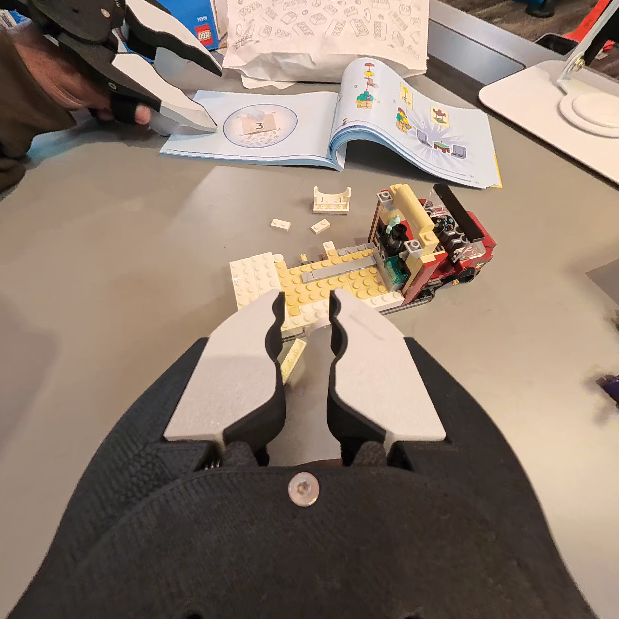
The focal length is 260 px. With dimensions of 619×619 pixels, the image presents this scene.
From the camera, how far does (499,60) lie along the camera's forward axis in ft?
1.18

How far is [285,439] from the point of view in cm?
16.2

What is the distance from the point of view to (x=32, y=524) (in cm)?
14.5

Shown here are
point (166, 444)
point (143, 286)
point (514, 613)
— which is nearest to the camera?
point (514, 613)

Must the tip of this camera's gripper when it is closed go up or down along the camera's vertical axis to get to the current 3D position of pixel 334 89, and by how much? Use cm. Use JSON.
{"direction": "up", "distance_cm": 27.4}

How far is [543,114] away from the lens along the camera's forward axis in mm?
296

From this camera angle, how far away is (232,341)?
0.09m

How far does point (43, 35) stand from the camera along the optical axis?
0.20 m

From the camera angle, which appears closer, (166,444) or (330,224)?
(166,444)

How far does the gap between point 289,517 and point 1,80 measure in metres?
0.40

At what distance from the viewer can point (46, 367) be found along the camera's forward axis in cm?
18.3

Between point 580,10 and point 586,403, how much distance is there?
4.38m

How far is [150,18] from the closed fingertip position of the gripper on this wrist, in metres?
0.32

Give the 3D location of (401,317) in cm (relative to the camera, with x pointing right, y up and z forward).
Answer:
(7.0, -0.6, 19.6)

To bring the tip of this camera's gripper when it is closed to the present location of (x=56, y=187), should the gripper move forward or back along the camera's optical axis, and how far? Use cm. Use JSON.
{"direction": "forward", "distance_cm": 11.8}

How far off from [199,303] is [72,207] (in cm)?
17.7

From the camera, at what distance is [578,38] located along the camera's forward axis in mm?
2096

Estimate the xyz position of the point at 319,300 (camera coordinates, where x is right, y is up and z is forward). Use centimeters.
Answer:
(0.7, 0.6, 18.1)

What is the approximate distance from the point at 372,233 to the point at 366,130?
0.328 feet

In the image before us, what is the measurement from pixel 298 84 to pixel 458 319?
35.9cm

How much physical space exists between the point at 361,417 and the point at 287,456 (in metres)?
0.11

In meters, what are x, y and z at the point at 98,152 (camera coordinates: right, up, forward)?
(-0.233, 0.173, 0.286)

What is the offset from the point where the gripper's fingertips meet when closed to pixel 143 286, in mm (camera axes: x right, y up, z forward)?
(-134, 10, 67)

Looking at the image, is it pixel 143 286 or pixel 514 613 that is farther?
pixel 143 286

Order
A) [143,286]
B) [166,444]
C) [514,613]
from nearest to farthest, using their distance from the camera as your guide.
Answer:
[514,613]
[166,444]
[143,286]

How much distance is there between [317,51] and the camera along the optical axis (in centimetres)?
30.8

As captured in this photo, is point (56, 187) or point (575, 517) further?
point (56, 187)
